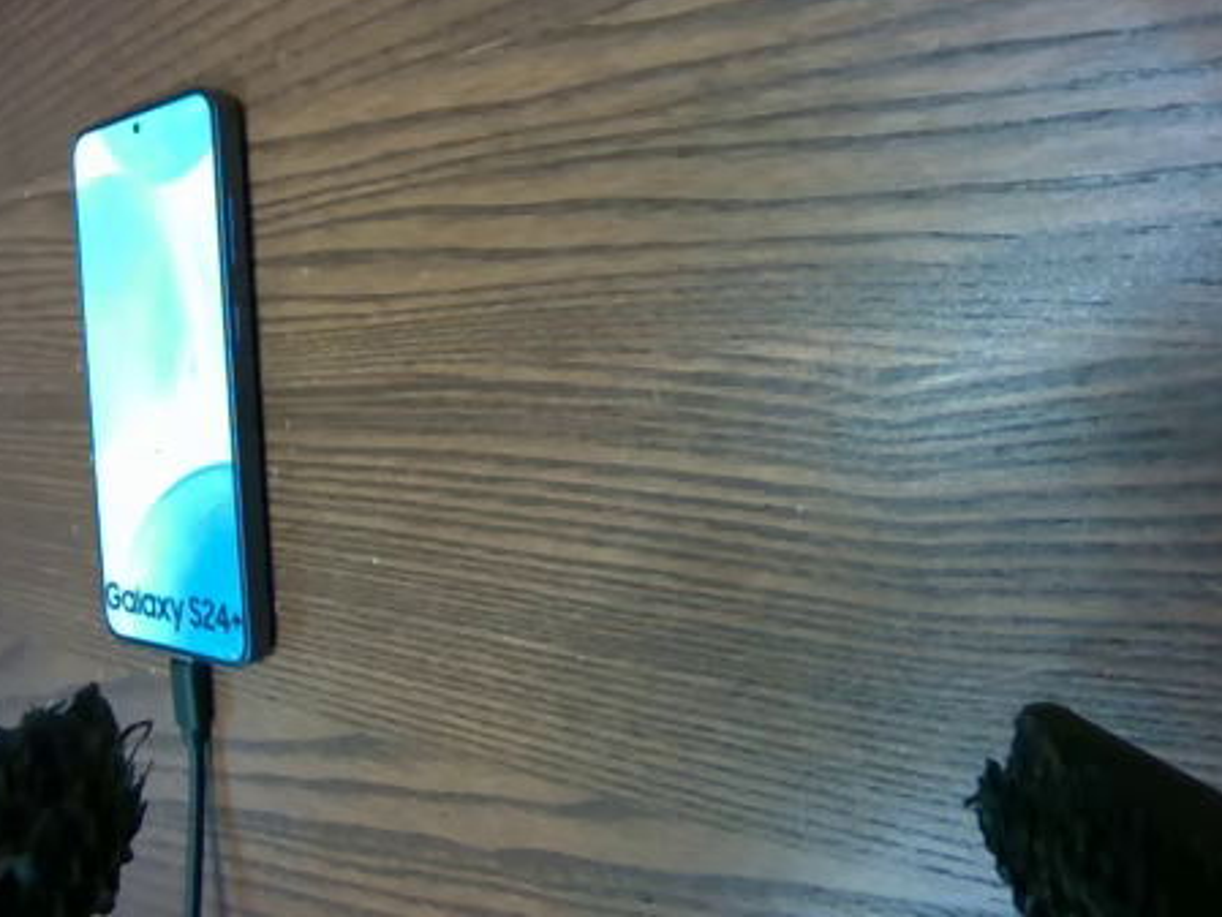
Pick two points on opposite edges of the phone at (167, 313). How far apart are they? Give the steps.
Actual size ≈ 15.6 cm
Endpoints: (155, 104), (189, 655)
Size in the image = √((189 − 155)² + (655 − 104)²) = 552 px
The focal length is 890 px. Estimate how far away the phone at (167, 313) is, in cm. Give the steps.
Depth = focal length × actual size / size in the image = 890 × 15.6 / 552 = 25.2 cm
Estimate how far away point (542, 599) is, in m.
0.20
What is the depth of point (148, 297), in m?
0.26
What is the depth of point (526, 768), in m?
0.20
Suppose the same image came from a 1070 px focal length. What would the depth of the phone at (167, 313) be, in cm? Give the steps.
Depth = focal length × actual size / size in the image = 1070 × 15.6 / 552 = 30.2 cm
